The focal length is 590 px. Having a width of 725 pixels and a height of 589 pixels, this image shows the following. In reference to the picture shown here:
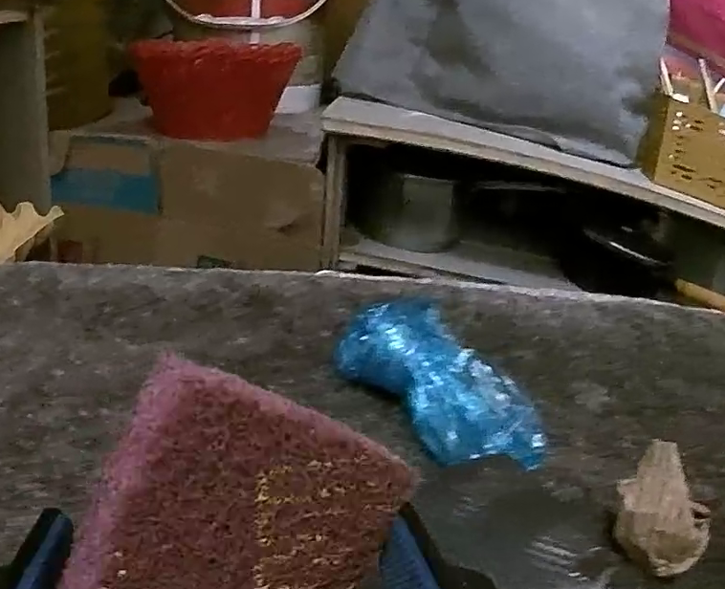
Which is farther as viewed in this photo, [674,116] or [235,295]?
[674,116]

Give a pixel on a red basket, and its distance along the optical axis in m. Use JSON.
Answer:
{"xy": [215, 88], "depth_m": 0.699}

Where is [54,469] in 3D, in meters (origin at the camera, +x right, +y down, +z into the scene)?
(-0.137, 0.078, 0.231)

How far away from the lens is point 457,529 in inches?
7.57

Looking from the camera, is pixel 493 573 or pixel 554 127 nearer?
pixel 493 573

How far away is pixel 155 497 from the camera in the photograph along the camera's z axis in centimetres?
8.4

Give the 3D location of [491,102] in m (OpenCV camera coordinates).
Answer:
(0.205, -0.291, 0.857)

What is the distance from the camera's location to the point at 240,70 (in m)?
0.699

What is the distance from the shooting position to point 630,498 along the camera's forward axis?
23.9cm

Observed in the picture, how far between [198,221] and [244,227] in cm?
5.9

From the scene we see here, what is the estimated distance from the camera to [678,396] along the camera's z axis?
0.377m

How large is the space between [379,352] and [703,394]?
0.868 feet

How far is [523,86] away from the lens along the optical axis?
0.822 meters

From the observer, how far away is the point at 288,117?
0.900 meters

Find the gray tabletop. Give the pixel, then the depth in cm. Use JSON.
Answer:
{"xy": [33, 384], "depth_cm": 27.6}

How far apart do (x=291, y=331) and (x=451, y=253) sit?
24.65 inches

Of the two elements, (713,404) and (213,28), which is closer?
(713,404)

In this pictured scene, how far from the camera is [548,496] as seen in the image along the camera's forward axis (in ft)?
0.692

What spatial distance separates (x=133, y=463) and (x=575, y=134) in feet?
2.874
